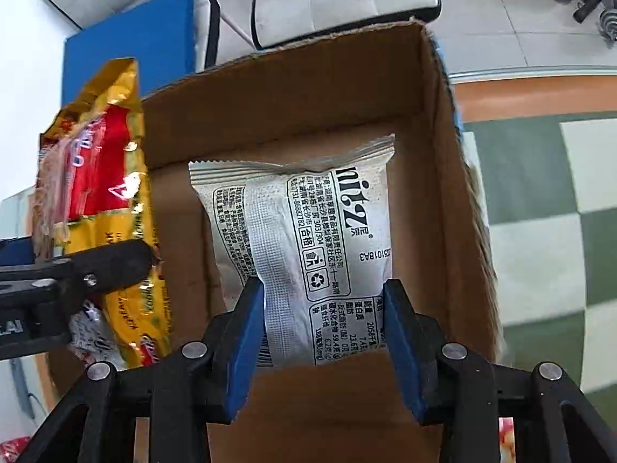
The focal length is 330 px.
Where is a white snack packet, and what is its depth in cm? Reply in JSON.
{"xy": [305, 226], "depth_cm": 12.6}
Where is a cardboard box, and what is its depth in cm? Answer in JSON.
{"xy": [330, 440], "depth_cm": 20.9}
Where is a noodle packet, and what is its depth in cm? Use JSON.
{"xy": [93, 199], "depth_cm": 13.0}
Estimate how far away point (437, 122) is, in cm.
18.0
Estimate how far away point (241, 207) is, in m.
0.128
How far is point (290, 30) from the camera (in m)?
0.645
